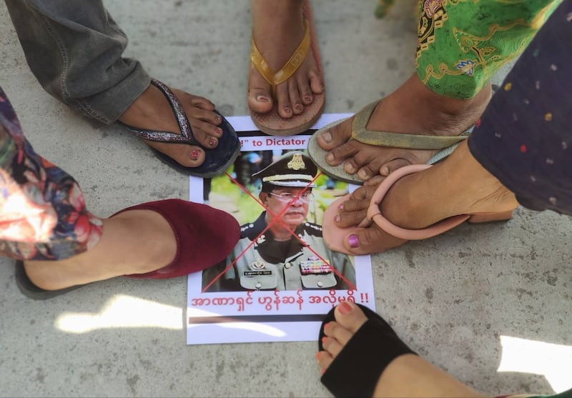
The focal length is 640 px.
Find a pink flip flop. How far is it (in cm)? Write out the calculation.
Position in the image: (389, 227)
Edges: (322, 223), (510, 210)
Size in the image = sqrt((510 - 322)**2 + (223 - 210)**2) = 188 px
Real size ~ 21.8 cm
Distance = focal length * real size / size in the image = 640 * 21.8 / 188 = 74.2 cm
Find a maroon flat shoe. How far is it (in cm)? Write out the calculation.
Position in the image: (191, 242)
Edges: (19, 289), (236, 223)
Size in the image = sqrt((236 - 19)**2 + (289 - 223)**2) = 227 px
Real size ~ 26.1 cm
Distance = focal length * real size / size in the image = 640 * 26.1 / 227 = 73.6 cm
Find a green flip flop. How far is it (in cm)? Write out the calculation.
Position in the image: (381, 141)
Edges: (308, 149), (467, 136)
Size in the image = sqrt((467 - 308)**2 + (149 - 136)**2) = 160 px
Real size ~ 19.5 cm
Distance = focal length * real size / size in the image = 640 * 19.5 / 160 = 78.0 cm
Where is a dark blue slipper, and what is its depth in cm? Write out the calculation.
Position in the image: (186, 137)
Edges: (118, 121), (231, 163)
Size in the image = sqrt((231 - 118)**2 + (163 - 121)**2) = 121 px
Real size ~ 14.9 cm
Distance = focal length * real size / size in the image = 640 * 14.9 / 121 = 78.8 cm
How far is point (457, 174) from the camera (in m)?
0.632
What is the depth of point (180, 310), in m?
0.737
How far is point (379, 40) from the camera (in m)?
0.902
